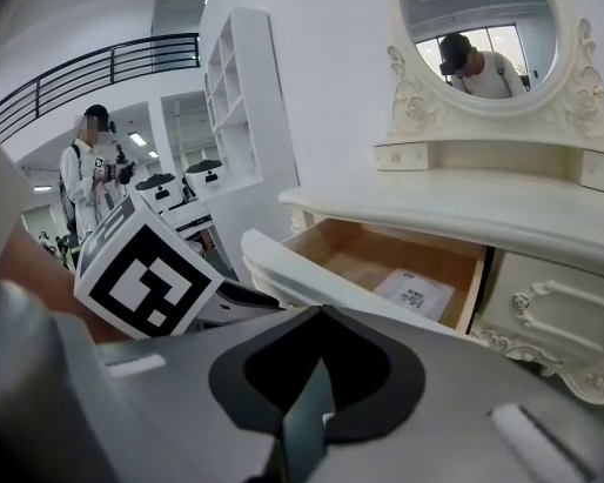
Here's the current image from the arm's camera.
The vector from the open drawer at (390, 257) to the spot at pixel (430, 209) has a length of 16.4 cm.
The extra depth of the spot at pixel (268, 192) over the spot at pixel (425, 143) is 69.6 cm.
From the lens, the spot at pixel (487, 163) is about 29.2 cm away.
In camera coordinates, the open drawer at (390, 257) has a depth of 33.3 cm.
Measured from the camera, the spot at pixel (430, 209) is 18.8 cm away.
The estimated depth of the spot at pixel (328, 222) from the camera is 39.6 cm.
